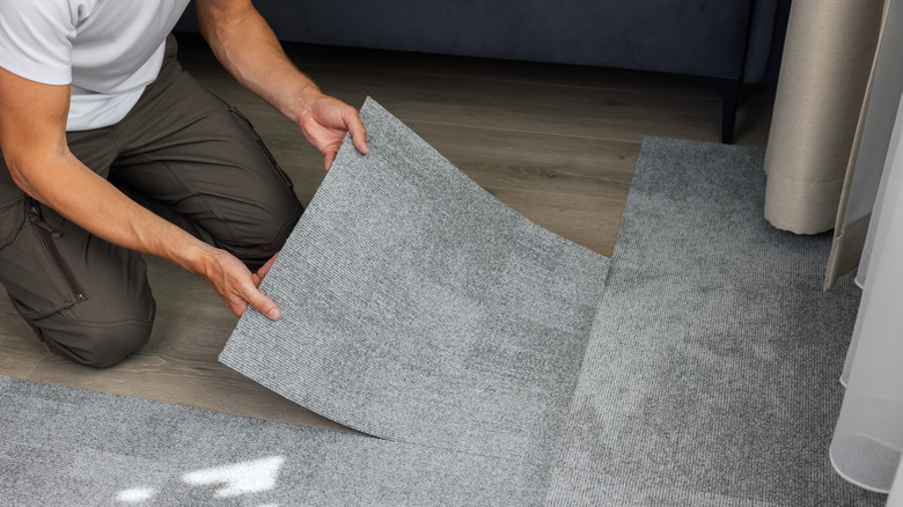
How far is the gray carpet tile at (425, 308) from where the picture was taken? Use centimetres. About 206.4 centimetres.
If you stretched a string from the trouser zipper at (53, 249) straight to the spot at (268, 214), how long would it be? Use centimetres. About 35.5 centimetres.
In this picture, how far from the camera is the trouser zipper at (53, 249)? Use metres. About 2.088 metres.
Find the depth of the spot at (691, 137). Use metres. About 2.663 metres.
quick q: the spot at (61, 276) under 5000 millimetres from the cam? Yes.
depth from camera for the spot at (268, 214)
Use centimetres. About 228.2 centimetres.
